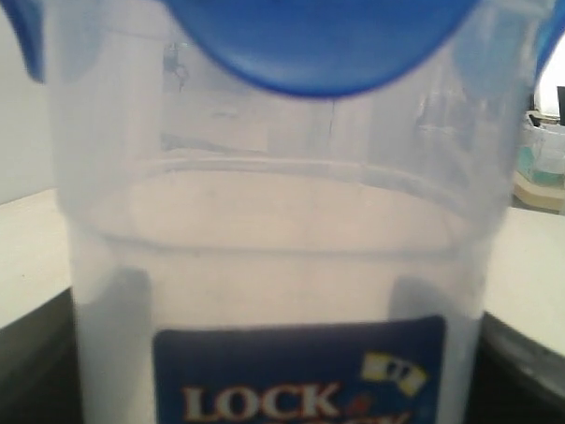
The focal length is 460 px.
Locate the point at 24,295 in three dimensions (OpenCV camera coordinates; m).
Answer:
(-0.168, 0.054, 0.303)

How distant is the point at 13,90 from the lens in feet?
1.45

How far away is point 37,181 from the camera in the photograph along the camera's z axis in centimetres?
48.8

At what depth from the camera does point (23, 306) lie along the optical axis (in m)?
0.29

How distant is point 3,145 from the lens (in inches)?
17.31

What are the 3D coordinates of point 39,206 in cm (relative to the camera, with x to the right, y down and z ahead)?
(-24.1, -0.6, 45.8)

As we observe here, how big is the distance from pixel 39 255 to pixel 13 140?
16.0cm

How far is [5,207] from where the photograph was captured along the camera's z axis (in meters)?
0.45

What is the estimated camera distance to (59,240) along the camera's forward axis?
38.8 cm

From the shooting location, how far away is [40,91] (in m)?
0.47

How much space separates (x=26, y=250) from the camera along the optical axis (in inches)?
14.37

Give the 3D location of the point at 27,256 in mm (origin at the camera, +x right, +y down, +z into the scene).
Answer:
(-195, 34, 353)

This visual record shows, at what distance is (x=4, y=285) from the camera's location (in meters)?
0.31
